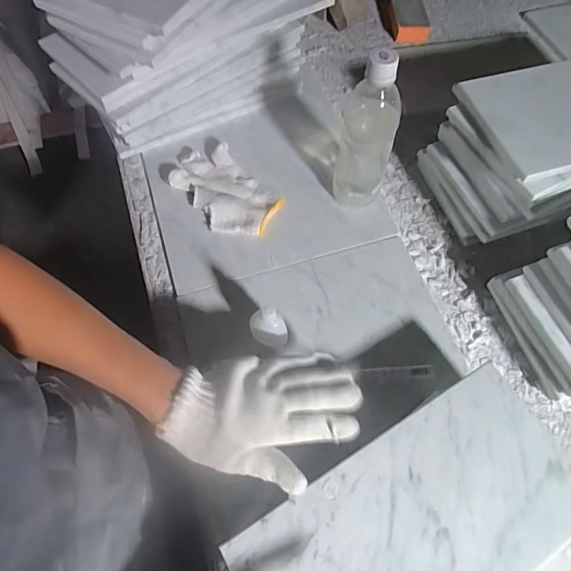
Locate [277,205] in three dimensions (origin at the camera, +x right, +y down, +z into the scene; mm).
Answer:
(-11, -108, 591)

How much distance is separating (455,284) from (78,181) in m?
1.414

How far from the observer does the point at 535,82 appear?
1.747 feet

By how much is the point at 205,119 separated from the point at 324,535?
571 millimetres

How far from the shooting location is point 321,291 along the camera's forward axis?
545 millimetres

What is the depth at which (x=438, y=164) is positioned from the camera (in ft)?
1.940

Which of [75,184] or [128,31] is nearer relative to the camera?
[128,31]

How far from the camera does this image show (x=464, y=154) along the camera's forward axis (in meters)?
0.549

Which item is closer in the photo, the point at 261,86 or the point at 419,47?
the point at 261,86

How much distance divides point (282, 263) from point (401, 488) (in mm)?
294

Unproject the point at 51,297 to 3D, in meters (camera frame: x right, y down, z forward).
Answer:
(-0.187, 0.010, 0.348)

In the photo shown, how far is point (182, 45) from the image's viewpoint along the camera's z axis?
0.546 meters

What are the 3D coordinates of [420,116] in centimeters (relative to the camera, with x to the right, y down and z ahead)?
(21.5, -27.0, 69.6)

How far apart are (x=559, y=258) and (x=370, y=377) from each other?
0.232m

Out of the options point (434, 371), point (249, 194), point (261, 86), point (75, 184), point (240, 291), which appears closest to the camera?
point (434, 371)

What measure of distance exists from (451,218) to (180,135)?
1.369 feet

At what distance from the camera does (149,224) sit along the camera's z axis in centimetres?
60.3

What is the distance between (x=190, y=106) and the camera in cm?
62.2

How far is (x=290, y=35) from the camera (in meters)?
0.650

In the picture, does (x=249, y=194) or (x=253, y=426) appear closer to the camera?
(x=253, y=426)

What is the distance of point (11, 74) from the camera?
54.68 inches

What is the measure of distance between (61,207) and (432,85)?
1342 millimetres

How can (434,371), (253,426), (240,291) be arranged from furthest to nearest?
(240,291), (434,371), (253,426)
